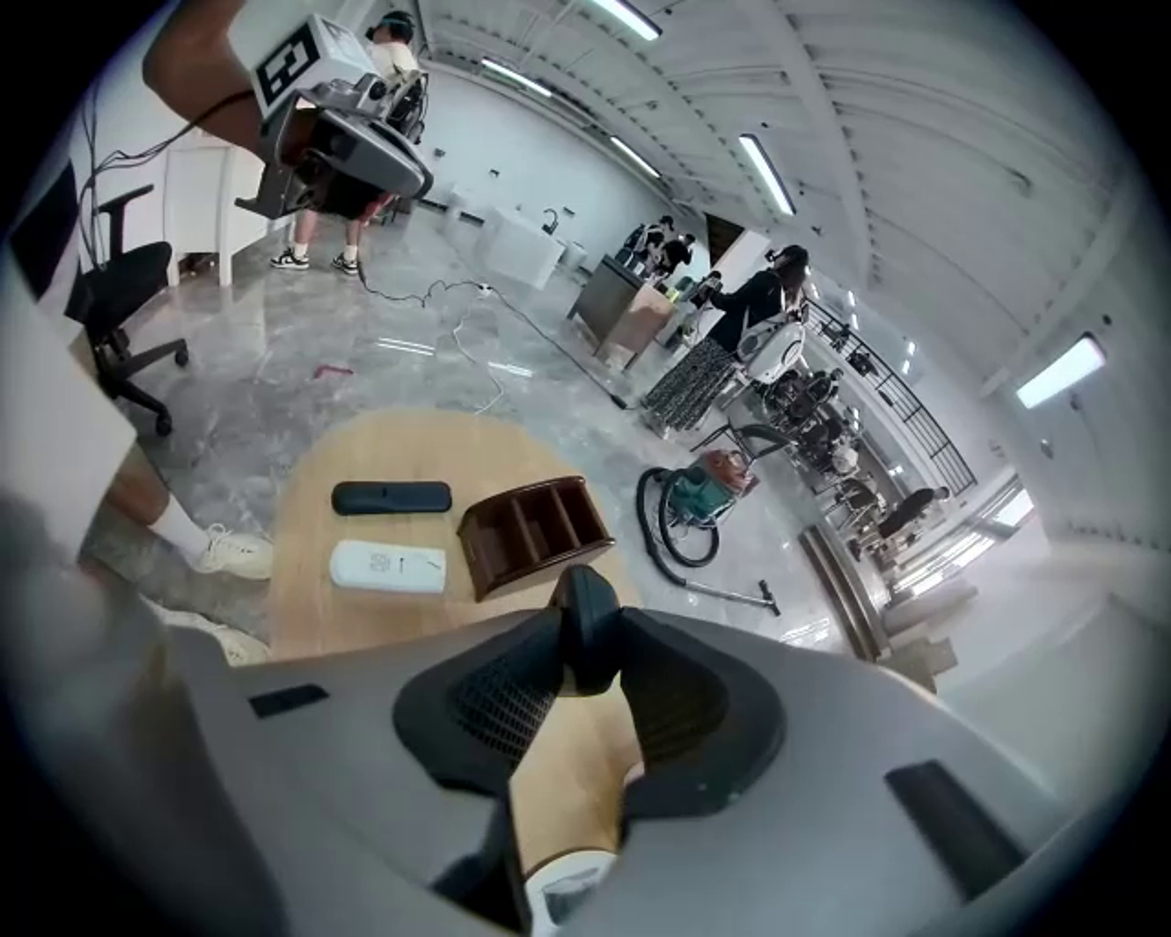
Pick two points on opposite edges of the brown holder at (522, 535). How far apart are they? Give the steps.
Physical size ≈ 17.5 cm
Opposite edges: (465, 555), (597, 514)
Apparent size = √((597 − 465)² + (555 − 514)²) = 138 px
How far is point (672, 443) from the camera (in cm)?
211.0
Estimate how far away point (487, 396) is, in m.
1.26
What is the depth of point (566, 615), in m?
0.10
